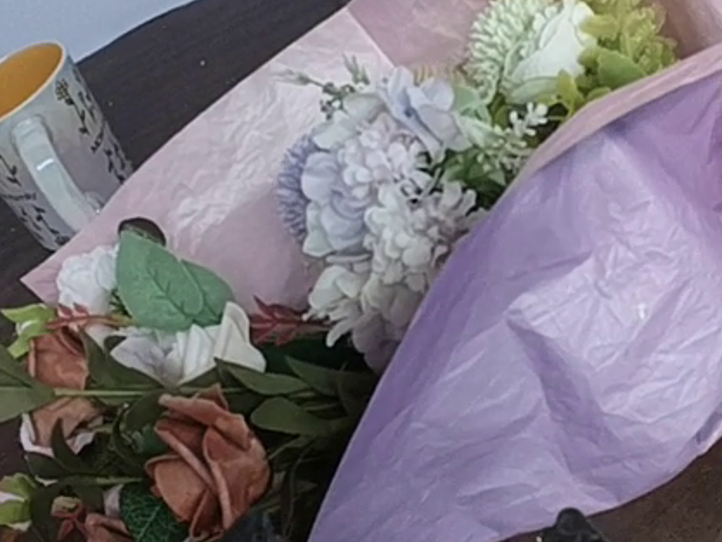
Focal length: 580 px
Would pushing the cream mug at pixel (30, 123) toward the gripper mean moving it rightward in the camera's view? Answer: Yes
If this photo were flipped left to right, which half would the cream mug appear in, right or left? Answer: Right
